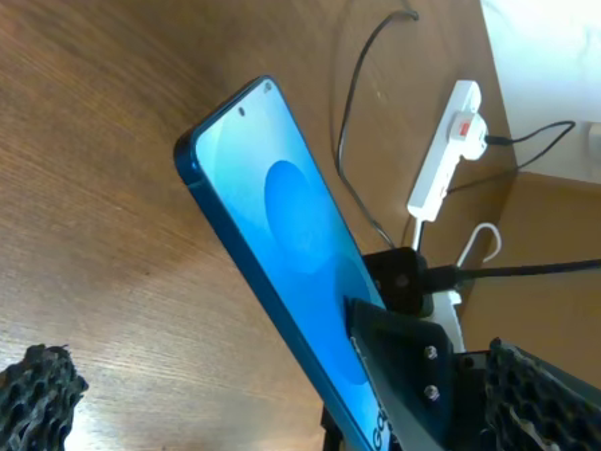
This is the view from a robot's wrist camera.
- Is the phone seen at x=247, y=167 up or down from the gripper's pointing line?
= up
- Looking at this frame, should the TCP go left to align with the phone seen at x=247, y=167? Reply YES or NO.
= YES.
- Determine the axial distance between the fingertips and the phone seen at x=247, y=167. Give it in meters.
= 0.067
